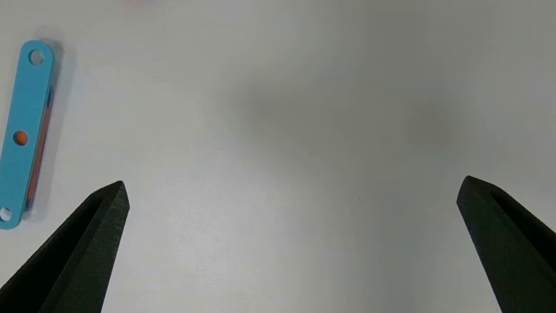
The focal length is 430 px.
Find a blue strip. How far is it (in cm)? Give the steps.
Location: (35, 75)
Edge pixels: (5, 228), (41, 42)
Apparent span = √((41 − 5)² + (228 − 42)²) = 189 px
True span ≈ 11.8 cm
Distance = focal length × true span ÷ apparent span = 430 × 11.8 ÷ 189 = 26.8 cm
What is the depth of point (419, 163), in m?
0.279
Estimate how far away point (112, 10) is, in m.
0.265
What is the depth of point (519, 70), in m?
0.269
